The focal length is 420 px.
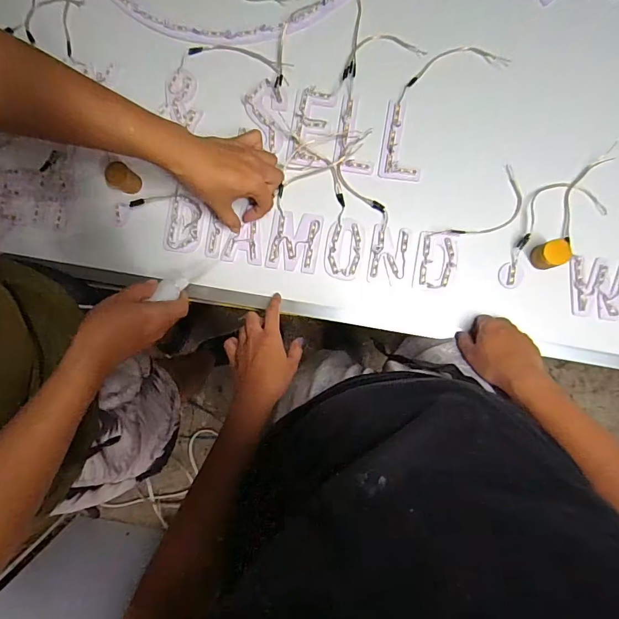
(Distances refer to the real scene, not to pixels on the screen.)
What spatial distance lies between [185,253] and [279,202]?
15.1 centimetres

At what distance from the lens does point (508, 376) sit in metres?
0.45

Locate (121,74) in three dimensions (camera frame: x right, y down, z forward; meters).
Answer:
(-0.270, -0.338, 0.605)

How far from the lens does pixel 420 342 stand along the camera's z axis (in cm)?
58.1

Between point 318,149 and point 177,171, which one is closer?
point 177,171

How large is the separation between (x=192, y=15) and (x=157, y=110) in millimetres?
146

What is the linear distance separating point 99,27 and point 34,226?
1.004 feet

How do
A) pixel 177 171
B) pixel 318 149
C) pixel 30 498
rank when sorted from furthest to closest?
pixel 318 149 → pixel 177 171 → pixel 30 498

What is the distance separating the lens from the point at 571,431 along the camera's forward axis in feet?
1.27

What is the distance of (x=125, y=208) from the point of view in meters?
0.60

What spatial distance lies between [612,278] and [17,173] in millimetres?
842

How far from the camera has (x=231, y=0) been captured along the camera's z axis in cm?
59.8

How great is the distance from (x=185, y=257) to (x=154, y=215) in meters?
0.07

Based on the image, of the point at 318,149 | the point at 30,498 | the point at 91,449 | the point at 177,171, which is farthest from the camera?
the point at 318,149

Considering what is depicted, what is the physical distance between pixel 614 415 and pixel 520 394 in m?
1.18

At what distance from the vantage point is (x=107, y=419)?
557 millimetres

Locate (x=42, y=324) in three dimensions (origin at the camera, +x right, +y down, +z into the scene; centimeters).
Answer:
(-33.0, 1.8, 52.0)

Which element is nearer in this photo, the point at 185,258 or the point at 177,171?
the point at 177,171

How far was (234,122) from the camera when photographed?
0.60m

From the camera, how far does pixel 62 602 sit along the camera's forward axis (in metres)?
1.10

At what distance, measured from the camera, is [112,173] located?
1.878 ft

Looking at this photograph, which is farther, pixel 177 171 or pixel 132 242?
pixel 132 242

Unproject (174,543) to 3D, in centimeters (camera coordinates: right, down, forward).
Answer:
(-11.5, 20.0, 36.1)
